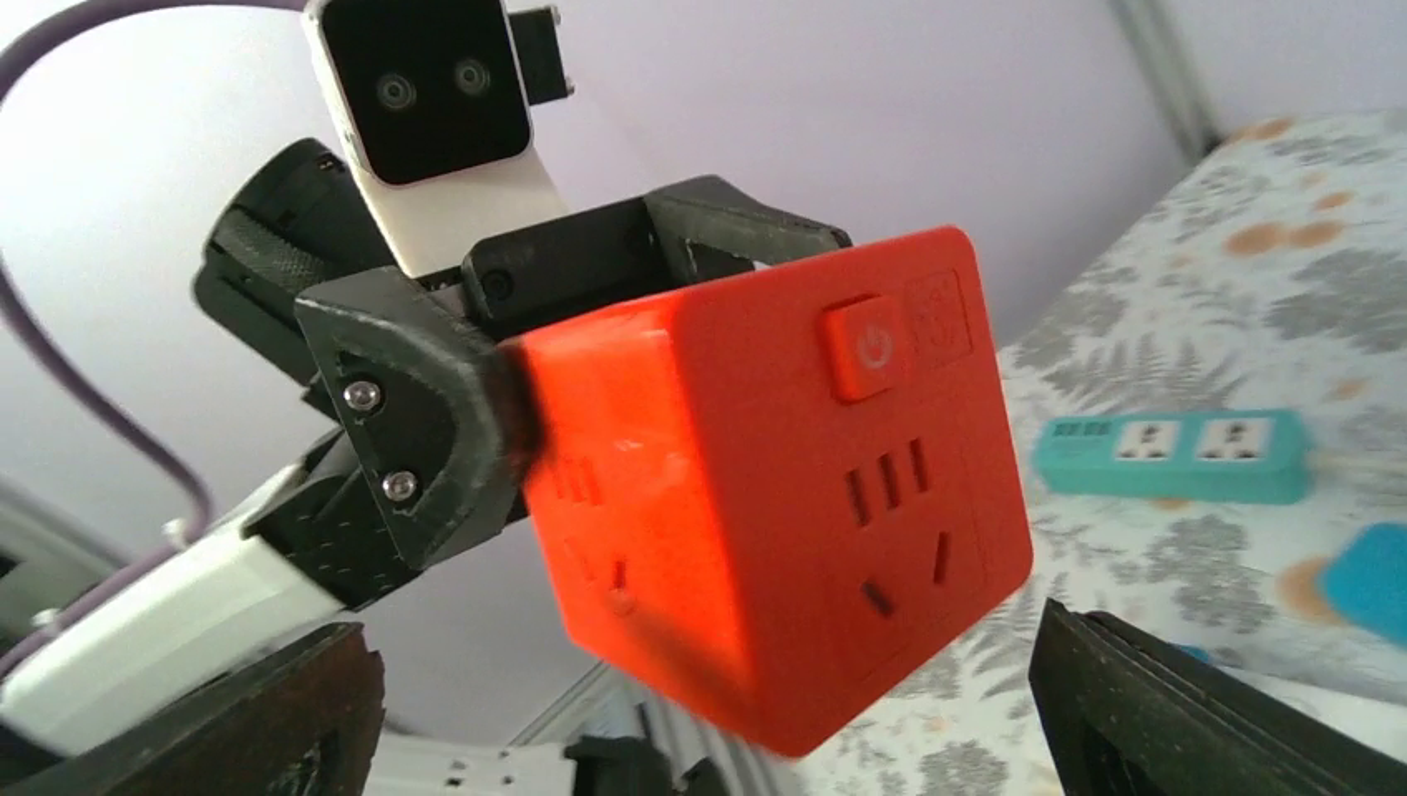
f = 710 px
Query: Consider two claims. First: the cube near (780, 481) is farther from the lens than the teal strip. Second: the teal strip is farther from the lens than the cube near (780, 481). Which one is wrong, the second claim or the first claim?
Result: the first claim
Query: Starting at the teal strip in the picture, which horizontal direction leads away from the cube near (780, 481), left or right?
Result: right
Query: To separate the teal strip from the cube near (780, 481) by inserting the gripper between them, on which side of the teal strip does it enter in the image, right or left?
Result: left
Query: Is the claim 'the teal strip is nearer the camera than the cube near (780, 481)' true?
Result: no
